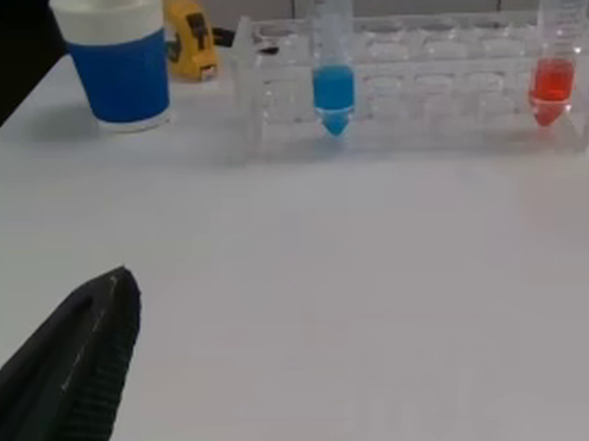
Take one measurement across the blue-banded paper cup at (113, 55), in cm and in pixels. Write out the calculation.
Real span ≈ 6.4 cm
Edges: (73, 58), (165, 52)
Span in pixels = √((165 - 73)² + (58 - 52)²) = 92 px
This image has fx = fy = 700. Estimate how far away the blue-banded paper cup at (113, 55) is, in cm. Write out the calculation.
Depth = focal length · real span / span in pixels = 700 · 6.4 / 92 = 48.7 cm
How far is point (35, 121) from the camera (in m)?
0.54
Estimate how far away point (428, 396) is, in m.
0.30
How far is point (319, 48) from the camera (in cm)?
44.6
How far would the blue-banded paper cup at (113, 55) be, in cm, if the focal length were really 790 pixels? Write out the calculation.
Depth = focal length · real span / span in pixels = 790 · 6.4 / 92 = 55.0 cm
